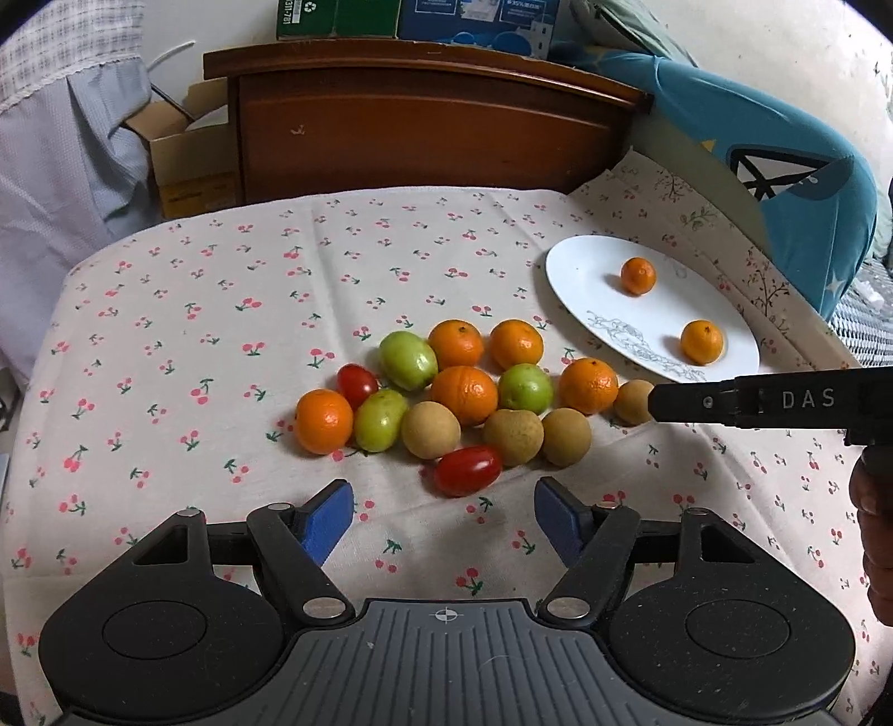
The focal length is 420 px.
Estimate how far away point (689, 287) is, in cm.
34.9
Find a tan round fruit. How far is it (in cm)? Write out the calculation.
Position in the image: (431, 430)
Opposite edges: (402, 443), (455, 417)
Size in pixels = sqrt((455 - 402)^2 + (443 - 417)^2) = 59 px
Real size ≈ 2.6 cm
Depth = focal length * real size / size in pixels = 420 * 2.6 / 59 = 18.5 cm
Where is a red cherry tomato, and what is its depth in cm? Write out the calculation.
Position in the image: (467, 471)
Opposite edges: (434, 484), (500, 458)
Size in pixels = sqrt((500 - 434)^2 + (484 - 458)^2) = 71 px
Real size ≈ 3.1 cm
Depth = focal length * real size / size in pixels = 420 * 3.1 / 71 = 18.3 cm
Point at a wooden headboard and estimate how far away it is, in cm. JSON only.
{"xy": [423, 116], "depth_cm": 36.4}
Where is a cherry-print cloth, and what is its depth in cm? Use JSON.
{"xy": [334, 235], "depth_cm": 31.8}
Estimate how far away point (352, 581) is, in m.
0.149
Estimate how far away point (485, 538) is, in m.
0.170
